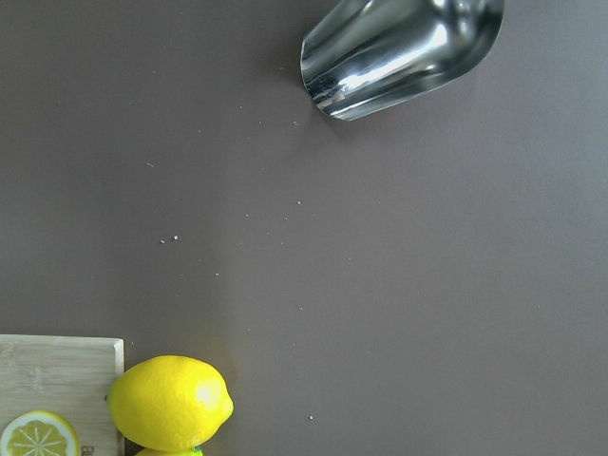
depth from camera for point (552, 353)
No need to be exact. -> Approximately 38 centimeters.
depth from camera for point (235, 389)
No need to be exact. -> Approximately 37 centimeters.
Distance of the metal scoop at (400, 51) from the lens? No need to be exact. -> Approximately 32 centimeters.
